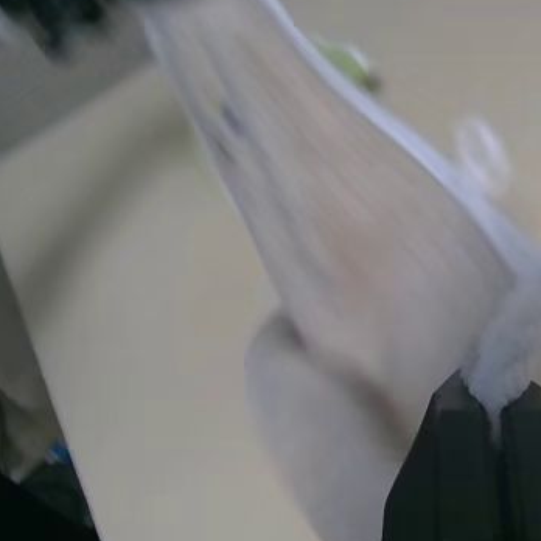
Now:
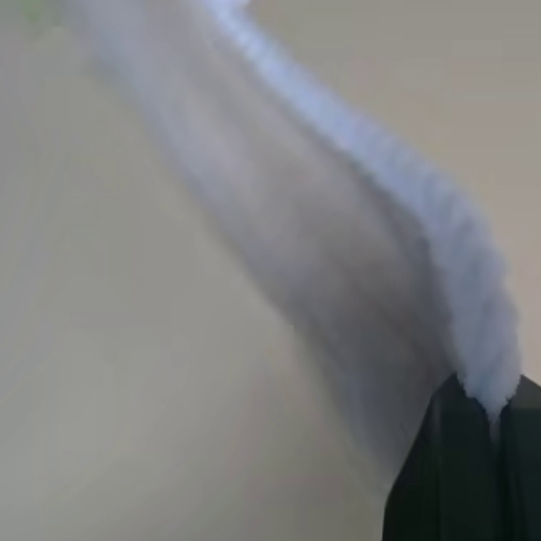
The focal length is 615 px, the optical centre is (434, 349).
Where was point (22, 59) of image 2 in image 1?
[243, 232]
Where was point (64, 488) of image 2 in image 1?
out of view
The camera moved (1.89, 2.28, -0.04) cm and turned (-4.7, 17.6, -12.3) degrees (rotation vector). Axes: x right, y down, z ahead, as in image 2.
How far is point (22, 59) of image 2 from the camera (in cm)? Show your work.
Match in image 1: (243, 232)
Lens distortion: too large to triangulate
Depth ≈ 44.2 cm
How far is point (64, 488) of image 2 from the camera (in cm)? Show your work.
Match in image 1: out of view, so can't triangulate
Depth ≈ 32.1 cm
